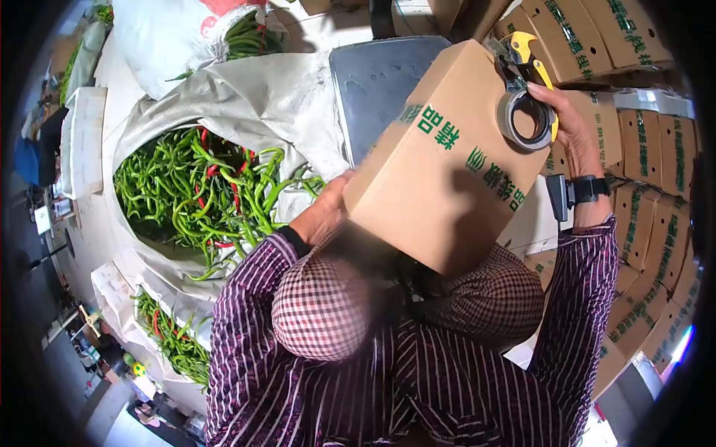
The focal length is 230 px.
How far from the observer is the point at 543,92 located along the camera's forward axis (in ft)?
0.631

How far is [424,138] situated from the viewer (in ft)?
0.982

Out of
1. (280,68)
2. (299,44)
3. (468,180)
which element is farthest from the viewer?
(299,44)

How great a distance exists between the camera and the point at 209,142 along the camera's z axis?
1.582 feet

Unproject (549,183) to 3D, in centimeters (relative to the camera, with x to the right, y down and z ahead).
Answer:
(27.8, -4.1, 24.7)

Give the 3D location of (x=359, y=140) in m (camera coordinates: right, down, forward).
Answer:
(-0.001, -0.157, 0.493)

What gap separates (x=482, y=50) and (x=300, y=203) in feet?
1.774

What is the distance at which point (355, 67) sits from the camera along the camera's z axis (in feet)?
1.465

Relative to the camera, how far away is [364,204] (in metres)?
0.325

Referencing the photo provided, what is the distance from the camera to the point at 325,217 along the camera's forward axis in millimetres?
400

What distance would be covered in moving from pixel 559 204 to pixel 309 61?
1.952ft

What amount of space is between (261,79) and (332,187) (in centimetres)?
31.7

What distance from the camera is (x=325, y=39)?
50.2 centimetres

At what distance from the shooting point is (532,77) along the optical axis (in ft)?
0.766

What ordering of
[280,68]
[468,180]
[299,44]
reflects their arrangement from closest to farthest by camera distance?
[468,180], [280,68], [299,44]

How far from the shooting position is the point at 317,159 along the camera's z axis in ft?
1.770

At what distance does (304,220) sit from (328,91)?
1.104 ft

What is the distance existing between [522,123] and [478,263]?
0.251 meters

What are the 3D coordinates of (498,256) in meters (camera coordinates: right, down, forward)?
(0.222, 0.072, 0.313)

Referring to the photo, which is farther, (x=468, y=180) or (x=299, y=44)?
(x=299, y=44)

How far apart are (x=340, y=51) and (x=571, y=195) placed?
533 millimetres
